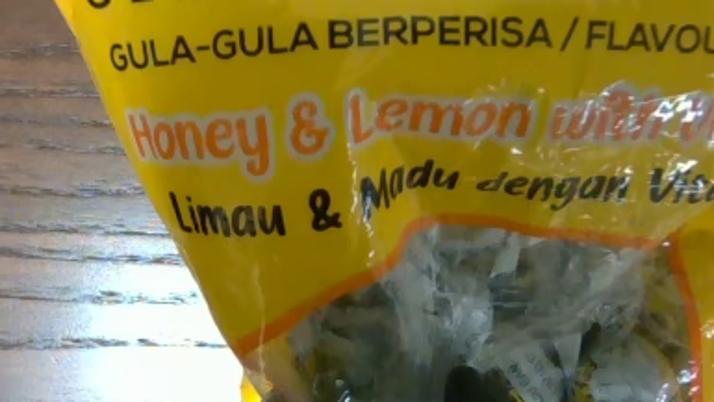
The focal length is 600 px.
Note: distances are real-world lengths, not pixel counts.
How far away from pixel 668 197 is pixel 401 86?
40 mm

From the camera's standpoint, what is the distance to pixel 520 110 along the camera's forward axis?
0.073m

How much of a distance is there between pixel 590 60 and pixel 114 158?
80 millimetres

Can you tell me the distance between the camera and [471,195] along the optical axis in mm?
78

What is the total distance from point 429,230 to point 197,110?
0.108ft

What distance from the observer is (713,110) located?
74 millimetres

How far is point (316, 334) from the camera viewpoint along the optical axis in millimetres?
81

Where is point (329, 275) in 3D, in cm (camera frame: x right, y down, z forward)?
(-0.4, 1.0, 7.9)

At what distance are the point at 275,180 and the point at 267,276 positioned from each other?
0.043 feet

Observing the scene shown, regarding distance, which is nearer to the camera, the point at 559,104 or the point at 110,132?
the point at 559,104

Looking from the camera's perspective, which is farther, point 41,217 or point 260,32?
point 41,217

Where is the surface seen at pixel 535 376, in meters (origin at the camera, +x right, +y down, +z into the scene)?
(0.026, 0.026, 0.088)

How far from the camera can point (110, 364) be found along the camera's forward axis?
0.393ft

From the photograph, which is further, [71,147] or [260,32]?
[71,147]

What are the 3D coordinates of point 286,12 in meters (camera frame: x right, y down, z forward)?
(-0.008, -0.022, 0.068)

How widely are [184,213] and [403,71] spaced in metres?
0.032

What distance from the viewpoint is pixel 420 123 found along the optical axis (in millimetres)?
74

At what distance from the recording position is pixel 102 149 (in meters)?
0.107

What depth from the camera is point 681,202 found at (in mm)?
81

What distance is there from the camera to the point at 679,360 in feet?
0.292

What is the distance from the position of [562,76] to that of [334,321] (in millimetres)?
43
